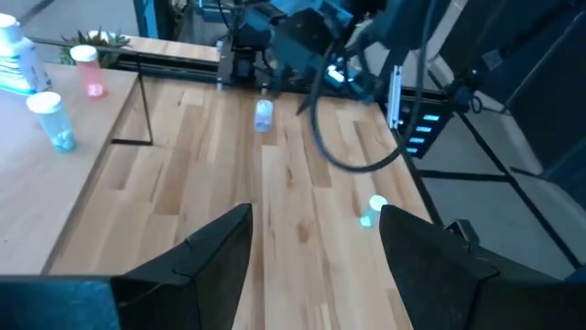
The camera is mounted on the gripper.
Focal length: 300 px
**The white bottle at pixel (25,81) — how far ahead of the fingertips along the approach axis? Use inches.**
10.6 inches along the approach axis.

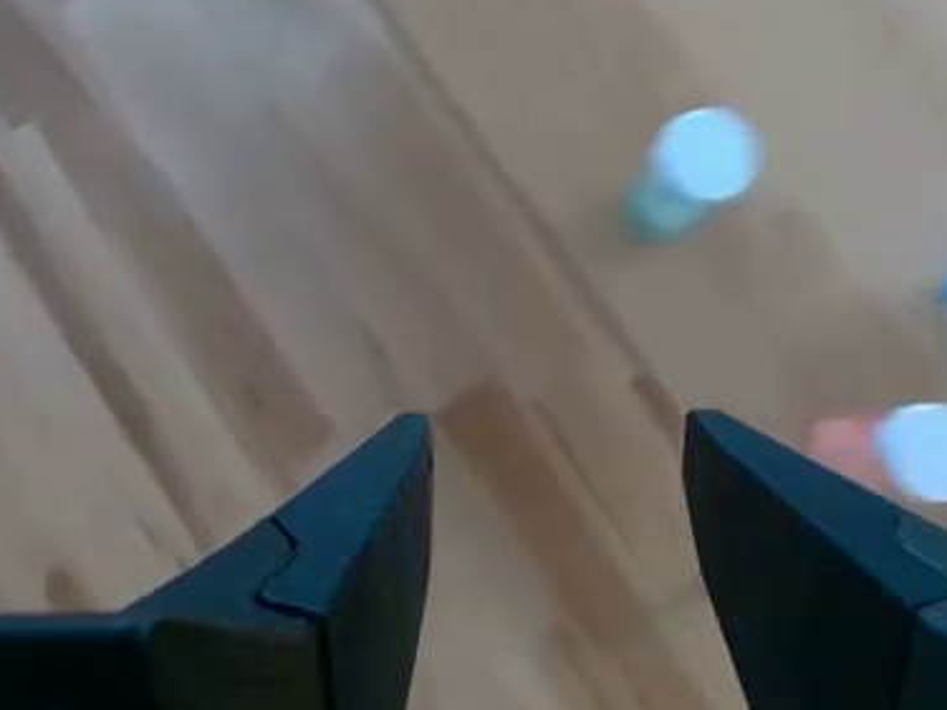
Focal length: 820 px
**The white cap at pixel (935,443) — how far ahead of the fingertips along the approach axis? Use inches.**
3.7 inches along the approach axis.

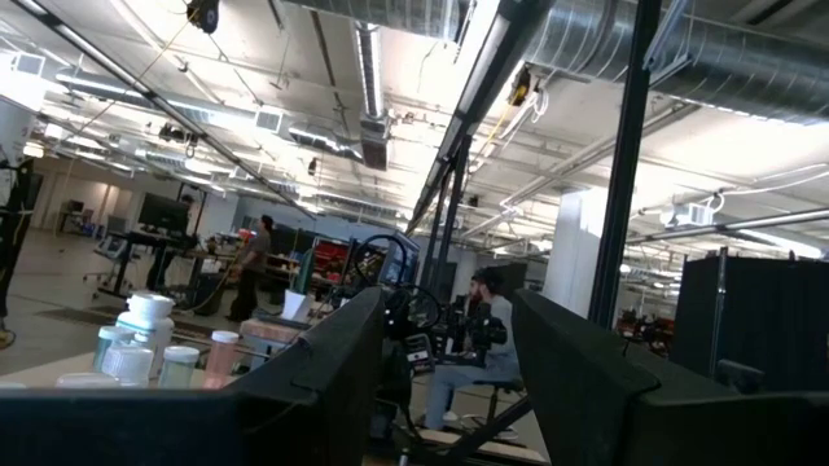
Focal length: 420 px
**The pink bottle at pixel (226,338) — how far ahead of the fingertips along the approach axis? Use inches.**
11.2 inches along the approach axis.

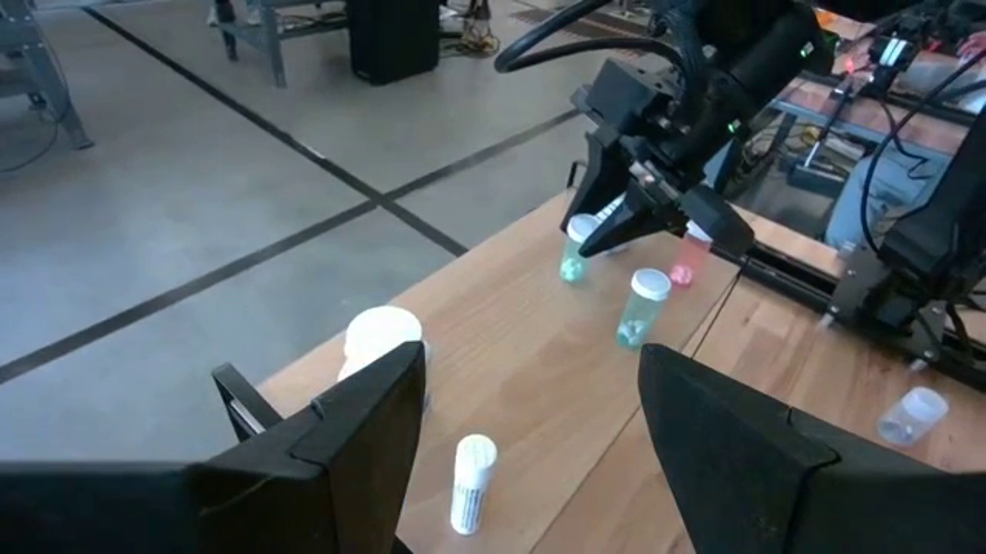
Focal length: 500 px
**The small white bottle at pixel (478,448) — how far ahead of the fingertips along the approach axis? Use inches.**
3.6 inches along the approach axis.

